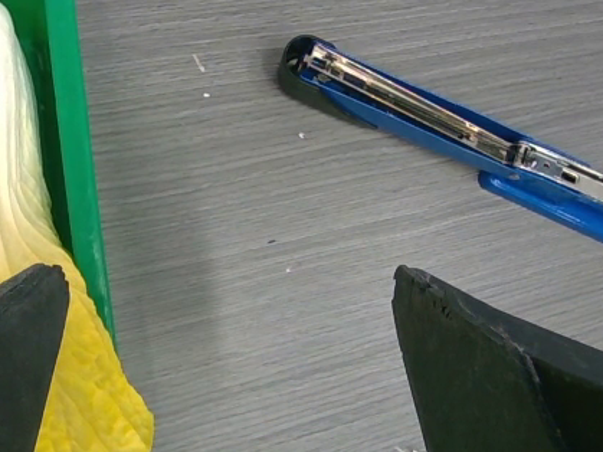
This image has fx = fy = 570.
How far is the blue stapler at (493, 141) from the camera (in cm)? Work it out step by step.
Actual size ≈ 2.9 cm
Opposite edges: (479, 172), (502, 124)
Size in the image = √((502 - 479)² + (172 - 124)²) = 53 px
Depth = focal length · actual size / size in the image = 570 · 2.9 / 53 = 31.2 cm
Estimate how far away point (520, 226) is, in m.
0.333
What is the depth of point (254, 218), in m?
0.299
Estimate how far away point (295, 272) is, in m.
0.301
